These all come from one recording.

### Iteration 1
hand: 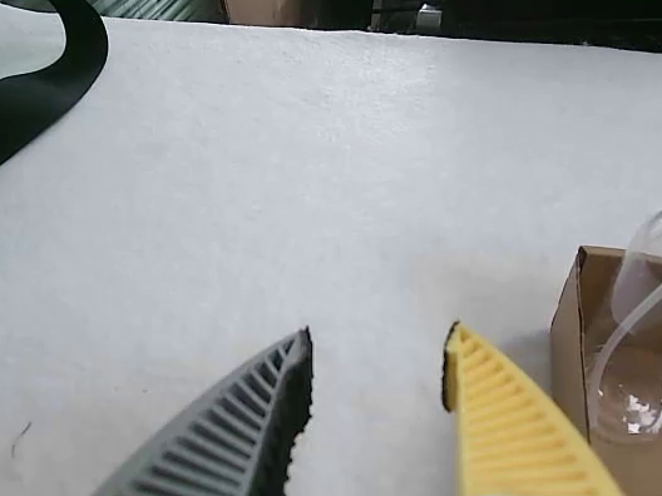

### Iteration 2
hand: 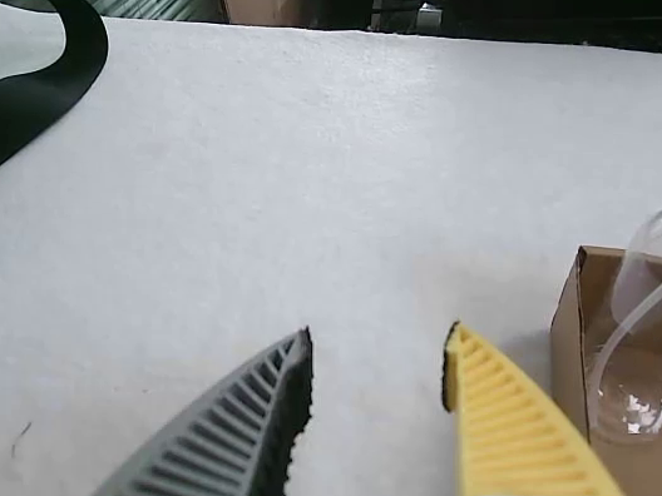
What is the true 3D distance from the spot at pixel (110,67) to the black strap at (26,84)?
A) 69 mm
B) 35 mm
A
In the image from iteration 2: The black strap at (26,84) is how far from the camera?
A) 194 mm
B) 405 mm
B
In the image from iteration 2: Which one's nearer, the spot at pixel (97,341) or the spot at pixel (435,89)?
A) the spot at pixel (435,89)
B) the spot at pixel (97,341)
B
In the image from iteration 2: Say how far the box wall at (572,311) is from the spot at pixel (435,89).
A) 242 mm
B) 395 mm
A
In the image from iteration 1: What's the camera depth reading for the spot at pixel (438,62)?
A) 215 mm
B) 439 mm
B
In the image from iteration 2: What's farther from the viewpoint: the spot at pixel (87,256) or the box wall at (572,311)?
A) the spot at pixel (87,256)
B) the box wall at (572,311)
A
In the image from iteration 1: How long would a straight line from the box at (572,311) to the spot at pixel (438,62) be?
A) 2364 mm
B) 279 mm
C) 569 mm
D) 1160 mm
B
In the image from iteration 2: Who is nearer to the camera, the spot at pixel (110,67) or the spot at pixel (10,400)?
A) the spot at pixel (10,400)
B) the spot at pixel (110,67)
A
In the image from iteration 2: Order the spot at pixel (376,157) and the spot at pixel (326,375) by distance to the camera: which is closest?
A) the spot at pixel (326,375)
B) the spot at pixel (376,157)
A
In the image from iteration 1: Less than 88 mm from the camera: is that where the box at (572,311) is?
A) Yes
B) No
B
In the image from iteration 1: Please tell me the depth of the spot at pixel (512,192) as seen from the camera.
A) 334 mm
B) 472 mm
A
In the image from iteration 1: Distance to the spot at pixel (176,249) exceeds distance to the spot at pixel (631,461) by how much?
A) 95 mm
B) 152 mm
A
